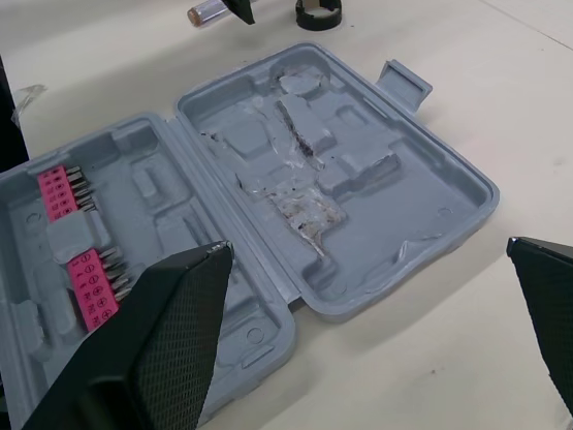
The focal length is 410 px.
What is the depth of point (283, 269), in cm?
20.4
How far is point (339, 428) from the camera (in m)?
0.176
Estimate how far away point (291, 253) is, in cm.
21.0
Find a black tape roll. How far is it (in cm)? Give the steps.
Location: (328, 1)
Endpoints: (296, 12), (341, 12)
Size in the image = 341 - 296 = 45 px
Physical size ≈ 3.9 cm
Distance = focal length × physical size / size in the image = 410 × 3.9 / 45 = 35.5 cm
